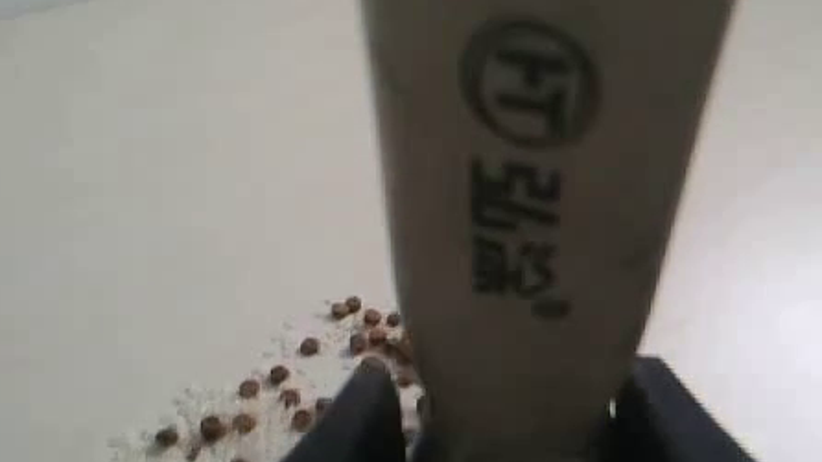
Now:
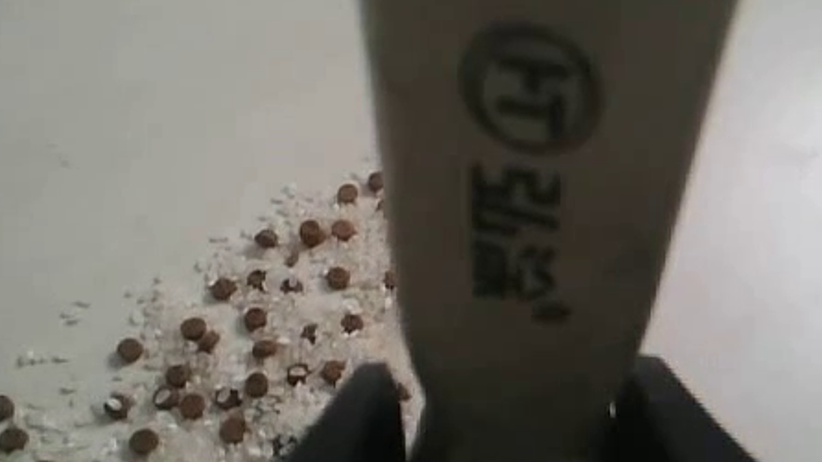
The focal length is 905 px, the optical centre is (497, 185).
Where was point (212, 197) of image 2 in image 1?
[113, 405]
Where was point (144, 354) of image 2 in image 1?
out of view
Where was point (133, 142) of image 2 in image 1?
[35, 359]
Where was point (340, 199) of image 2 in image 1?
[241, 397]
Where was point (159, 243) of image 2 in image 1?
[56, 454]
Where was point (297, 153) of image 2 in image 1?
[199, 357]
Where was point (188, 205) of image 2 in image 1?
[88, 414]
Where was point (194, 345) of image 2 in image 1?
out of view
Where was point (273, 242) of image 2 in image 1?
[173, 442]
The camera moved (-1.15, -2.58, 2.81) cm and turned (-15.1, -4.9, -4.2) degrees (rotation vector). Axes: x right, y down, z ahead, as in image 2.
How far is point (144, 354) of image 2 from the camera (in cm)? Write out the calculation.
In image 1: out of view, so can't triangulate
Depth by eye ≈ 29.8 cm
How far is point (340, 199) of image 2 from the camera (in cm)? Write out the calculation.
In image 1: (241, 397)
Lens distortion: small
Without the rotation = (241, 397) rotated by (15.1, 4.9, 4.2) degrees = (322, 137)
Parallax in y = 137 - 199 = -62 px
Pixels from centre = 137 - 185 = -48 px
Depth = (focal length * move down - pixels from centre * move ahead) / parallax = (905 * (-2.58) - (-48) * 2.81) / (-62) = (-2334.9 - (-134.88)) / (-62) = -2200.02 / (-62) = 35.5 cm
